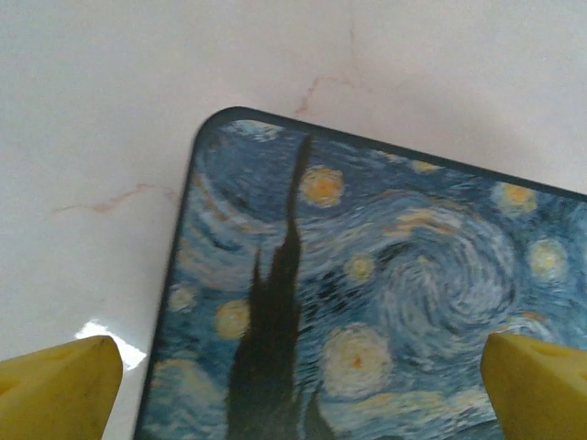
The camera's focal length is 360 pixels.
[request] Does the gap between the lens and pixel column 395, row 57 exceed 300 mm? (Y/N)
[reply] N
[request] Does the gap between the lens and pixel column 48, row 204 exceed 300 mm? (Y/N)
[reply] N
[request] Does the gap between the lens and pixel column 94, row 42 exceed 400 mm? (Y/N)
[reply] N
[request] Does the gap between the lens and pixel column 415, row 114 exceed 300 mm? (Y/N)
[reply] N
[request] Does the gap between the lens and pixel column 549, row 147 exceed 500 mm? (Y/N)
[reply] N
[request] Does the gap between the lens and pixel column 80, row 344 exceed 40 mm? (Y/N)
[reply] Y
